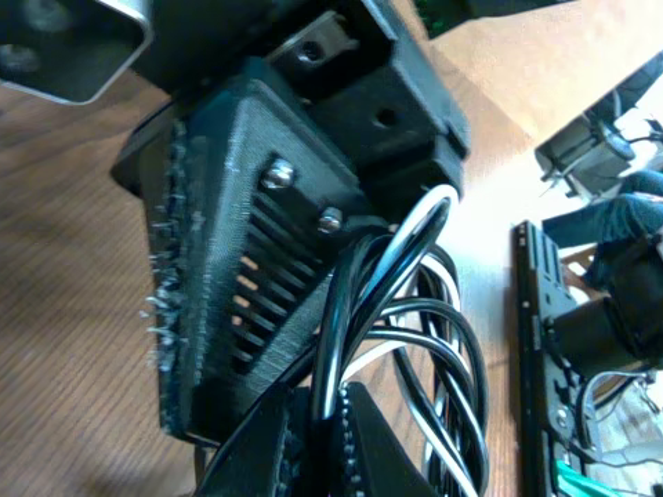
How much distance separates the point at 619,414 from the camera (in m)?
2.450

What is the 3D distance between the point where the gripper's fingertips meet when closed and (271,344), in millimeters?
21

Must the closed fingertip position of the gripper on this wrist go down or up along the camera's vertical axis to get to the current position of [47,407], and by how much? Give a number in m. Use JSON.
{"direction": "down", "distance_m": 0.036}

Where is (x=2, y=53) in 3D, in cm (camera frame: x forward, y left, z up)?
(10.2, 7.7, 4.6)

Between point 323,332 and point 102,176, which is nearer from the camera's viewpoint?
point 323,332

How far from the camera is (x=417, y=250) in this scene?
0.387ft

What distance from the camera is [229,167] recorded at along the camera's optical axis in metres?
0.099

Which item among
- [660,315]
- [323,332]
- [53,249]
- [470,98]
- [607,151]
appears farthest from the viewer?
[607,151]

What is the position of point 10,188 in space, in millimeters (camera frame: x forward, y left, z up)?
(232, 171, 32)

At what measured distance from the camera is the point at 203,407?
0.093 m

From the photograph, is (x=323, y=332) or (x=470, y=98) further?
(x=470, y=98)

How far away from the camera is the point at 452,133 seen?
130 mm

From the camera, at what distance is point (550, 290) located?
497 mm

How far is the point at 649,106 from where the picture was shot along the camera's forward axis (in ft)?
8.922

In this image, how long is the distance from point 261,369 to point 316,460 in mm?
30

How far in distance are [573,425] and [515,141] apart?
581 mm

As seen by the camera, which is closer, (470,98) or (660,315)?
(660,315)

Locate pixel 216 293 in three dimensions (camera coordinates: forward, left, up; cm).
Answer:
(9.8, 2.5, -1.0)

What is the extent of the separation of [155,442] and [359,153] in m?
0.172

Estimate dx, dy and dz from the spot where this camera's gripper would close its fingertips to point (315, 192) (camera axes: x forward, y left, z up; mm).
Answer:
(23, 1, 49)

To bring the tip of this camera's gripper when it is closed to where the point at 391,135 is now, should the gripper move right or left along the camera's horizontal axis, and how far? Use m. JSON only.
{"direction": "right", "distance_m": 0.020}

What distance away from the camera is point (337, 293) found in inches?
3.90

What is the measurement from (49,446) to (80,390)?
2.6 centimetres

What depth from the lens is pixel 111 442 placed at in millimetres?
201

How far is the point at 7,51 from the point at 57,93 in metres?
0.015

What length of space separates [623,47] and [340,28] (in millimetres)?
878

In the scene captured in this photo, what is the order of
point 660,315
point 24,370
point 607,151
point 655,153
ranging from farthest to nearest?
1. point 607,151
2. point 655,153
3. point 660,315
4. point 24,370
